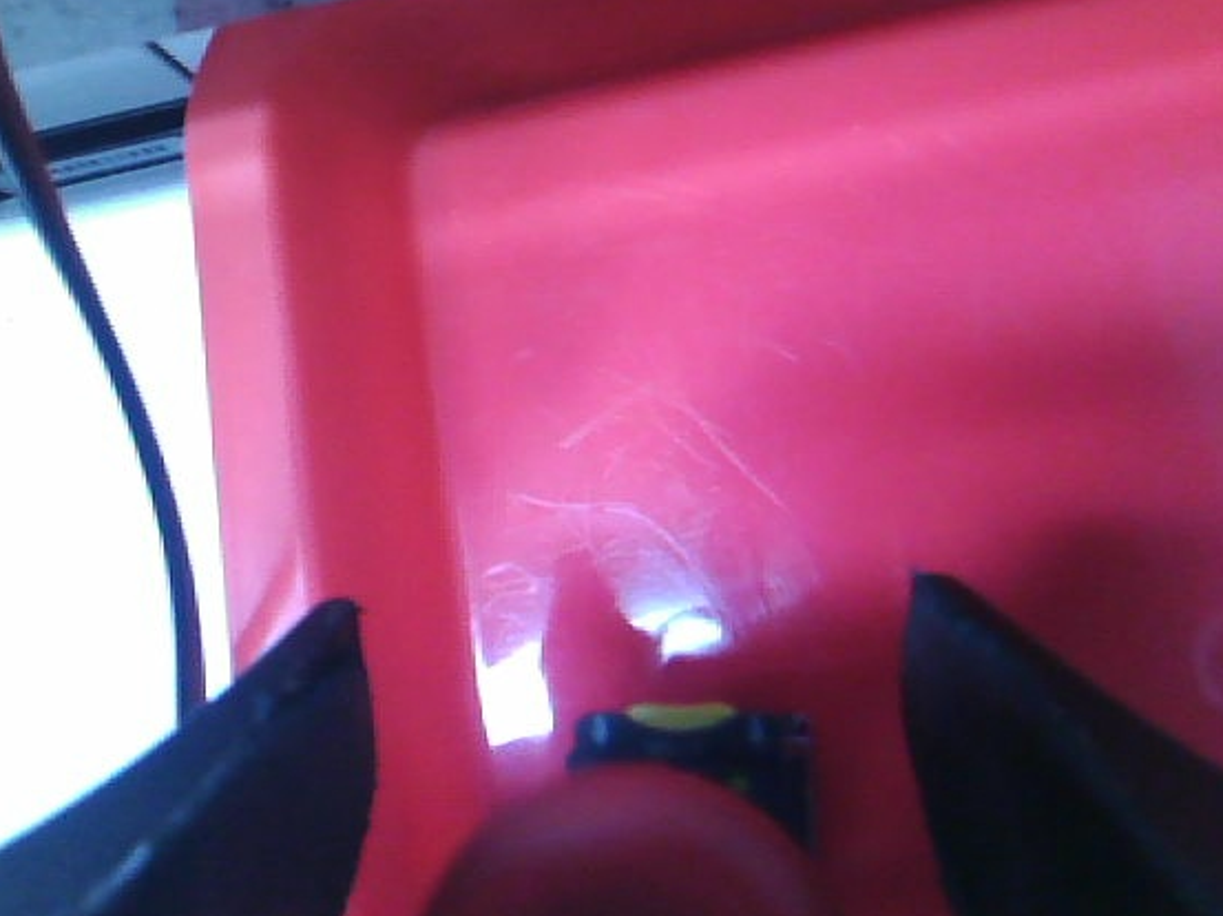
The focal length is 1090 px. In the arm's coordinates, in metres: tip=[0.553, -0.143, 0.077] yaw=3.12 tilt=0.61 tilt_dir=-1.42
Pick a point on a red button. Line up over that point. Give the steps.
Red button: at (629, 852)
Where the gripper would land: (691, 664)
Error right in the image: about -0.006 m
Error up in the image: about -0.022 m
Image right, in the arm's axes = (cos(yaw), sin(yaw)) = (cos(3.12), sin(3.12)) = (-1.000, 0.022)
Image up, in the arm's axes = (-sin(yaw), cos(yaw)) = (-0.022, -1.000)
Move = error right * image right + error up * image up = -0.006 * (-1.000, 0.022) + (-0.022) * (-0.022, -1.000) = (0.006, 0.022) m
Goal = tip + move = (0.553, -0.143) + (0.006, 0.022) = (0.559, -0.121) m
Distance to move = sqrt(0.006^2 + 0.022^2) = 0.023 m
Lined up to begin with (within 0.02 m)? 0.023 >= 0.02, so no
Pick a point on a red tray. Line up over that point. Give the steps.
Red tray: at (854, 268)
Where the gripper would land: (691, 664)
Error right in the image: about 0.028 m
Error up in the image: about 0.060 m
Image right, in the arm's axes = (cos(yaw), sin(yaw)) = (cos(3.12), sin(3.12)) = (-1.000, 0.022)
Image up, in the arm's axes = (-sin(yaw), cos(yaw)) = (-0.022, -1.000)
Move = error right * image right + error up * image up = 0.028 * (-1.000, 0.022) + 0.060 * (-0.022, -1.000) = (-0.029, -0.059) m
Goal = tip + move = (0.553, -0.143) + (-0.029, -0.059) = (0.524, -0.202) m
Distance to move = sqrt((-0.029)^2 + (-0.059)^2) = 0.066 m
Lined up to begin with (within 0.02 m)? 0.066 >= 0.02, so no
